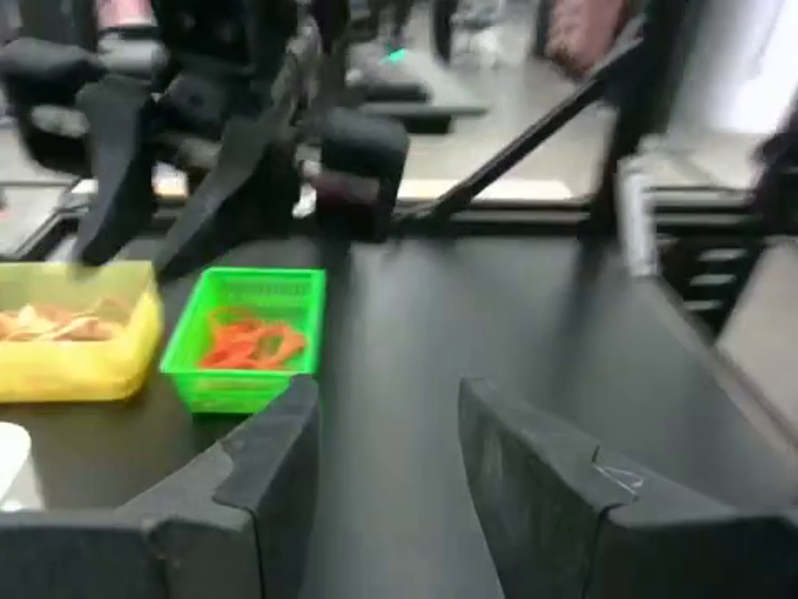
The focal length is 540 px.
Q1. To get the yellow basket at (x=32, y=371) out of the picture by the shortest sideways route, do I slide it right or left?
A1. left

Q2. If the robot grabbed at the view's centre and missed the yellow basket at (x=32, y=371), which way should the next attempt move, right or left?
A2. left

